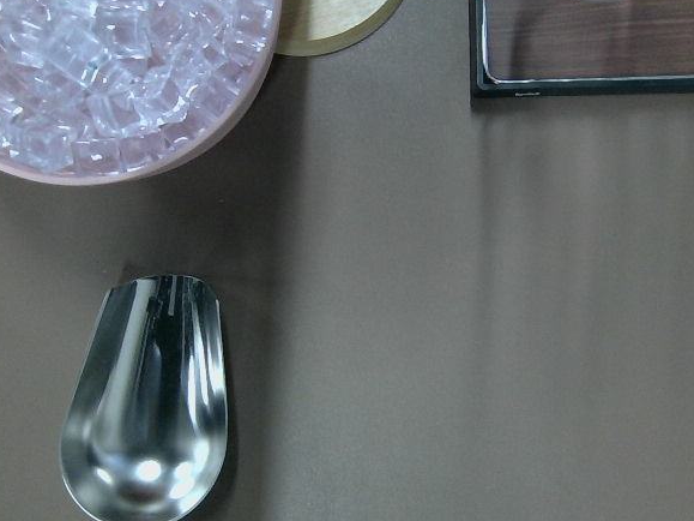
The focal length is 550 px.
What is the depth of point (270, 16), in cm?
28.6
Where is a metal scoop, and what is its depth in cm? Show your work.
Pixel: (143, 443)
Edges: (75, 392), (226, 440)
Size in pixels = sqrt((226 - 75)^2 + (440 - 392)^2) = 158 px
Real size: about 9.4 cm
Distance = focal length * real size / size in pixels = 550 * 9.4 / 158 = 32.7 cm
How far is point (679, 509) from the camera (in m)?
0.361
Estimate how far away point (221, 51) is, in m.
0.295
